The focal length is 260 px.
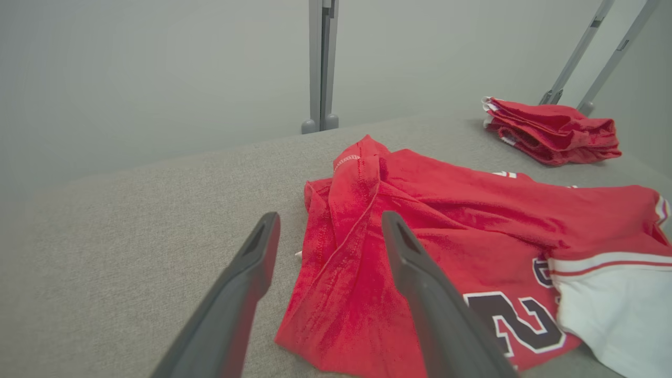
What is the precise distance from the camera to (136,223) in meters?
0.255

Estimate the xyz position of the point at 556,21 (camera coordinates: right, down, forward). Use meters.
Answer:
(0.744, -0.546, 0.823)

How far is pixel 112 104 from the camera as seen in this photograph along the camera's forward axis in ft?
1.588

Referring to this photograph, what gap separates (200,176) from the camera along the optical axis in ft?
1.039

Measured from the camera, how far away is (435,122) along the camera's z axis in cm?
45.1

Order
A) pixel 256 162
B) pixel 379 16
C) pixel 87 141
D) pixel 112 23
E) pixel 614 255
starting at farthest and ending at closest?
pixel 379 16
pixel 87 141
pixel 112 23
pixel 256 162
pixel 614 255

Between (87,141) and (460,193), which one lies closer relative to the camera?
(460,193)

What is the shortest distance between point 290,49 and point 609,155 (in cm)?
59.9

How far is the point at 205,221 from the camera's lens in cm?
25.7

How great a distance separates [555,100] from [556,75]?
0.120 meters

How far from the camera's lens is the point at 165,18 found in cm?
43.7

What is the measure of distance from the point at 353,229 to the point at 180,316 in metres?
0.142

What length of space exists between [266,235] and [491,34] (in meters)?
0.963

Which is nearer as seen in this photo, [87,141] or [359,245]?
[359,245]

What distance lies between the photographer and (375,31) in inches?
24.66

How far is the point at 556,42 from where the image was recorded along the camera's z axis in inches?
35.07

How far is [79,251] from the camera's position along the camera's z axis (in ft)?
0.749

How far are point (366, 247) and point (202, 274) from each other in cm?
13.8

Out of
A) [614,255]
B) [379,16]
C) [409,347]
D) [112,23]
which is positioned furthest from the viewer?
[379,16]

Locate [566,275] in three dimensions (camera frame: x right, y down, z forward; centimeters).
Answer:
(18.4, 7.3, 19.8)

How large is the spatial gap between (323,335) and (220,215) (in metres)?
0.159

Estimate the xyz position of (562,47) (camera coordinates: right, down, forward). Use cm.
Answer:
(85.2, -51.1, 92.4)

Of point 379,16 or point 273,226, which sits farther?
point 379,16
